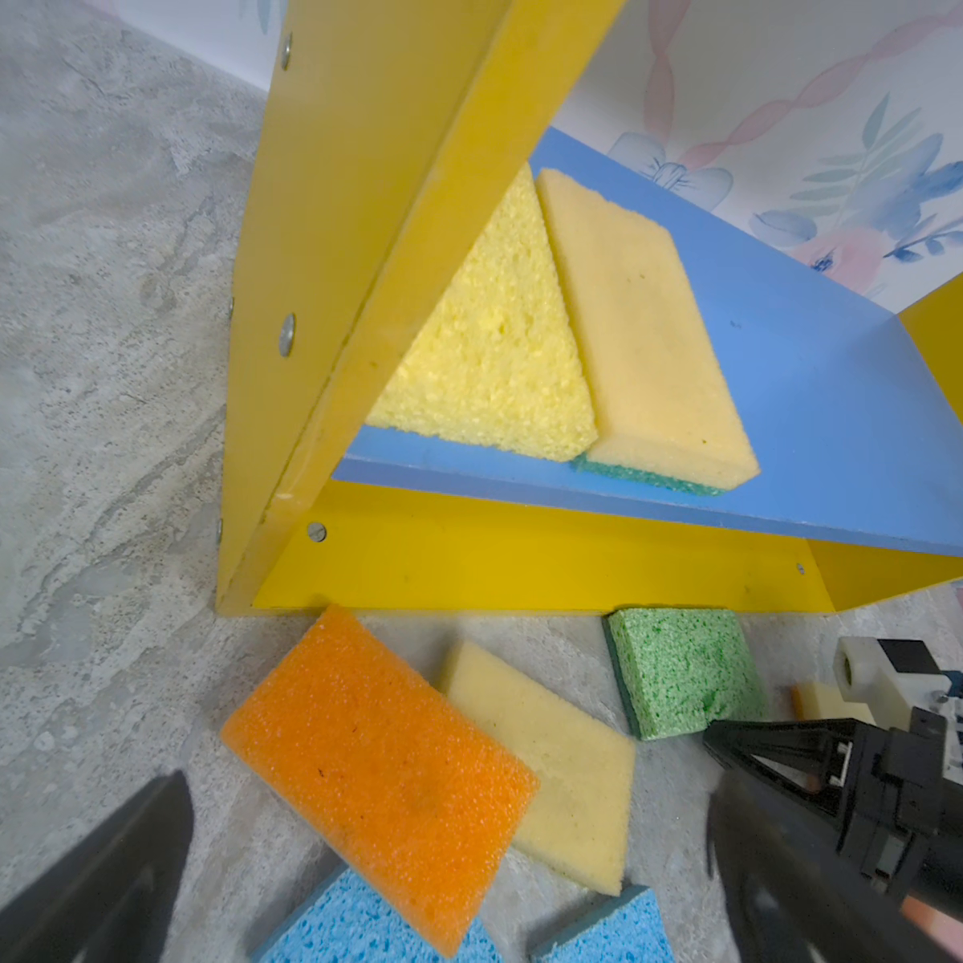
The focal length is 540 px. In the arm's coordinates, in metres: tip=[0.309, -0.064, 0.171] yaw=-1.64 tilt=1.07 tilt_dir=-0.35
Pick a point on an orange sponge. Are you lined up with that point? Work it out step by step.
Orange sponge: pixel (383, 766)
Spot straight below the gripper: (260, 826)
Offset right in the picture: about 0.039 m
Offset up in the picture: about 0.019 m
Picture right, in the arm's axes = (cos(yaw), sin(yaw)) = (cos(-1.64), sin(-1.64)) = (-0.069, -0.998)
Picture up, in the arm's axes = (-sin(yaw), cos(yaw)) = (0.998, -0.069)
Move = offset right * picture right + offset up * picture up = 0.039 * (-0.069, -0.998) + 0.019 * (0.998, -0.069) = (0.016, -0.040) m
New position = tip + move = (0.309, -0.064) + (0.016, -0.040) = (0.325, -0.104) m
Length of the move = sqrt(0.016^2 + (-0.040)^2) = 0.043 m
Lined up (within 0.02 m)? 0.043 >= 0.02, so no
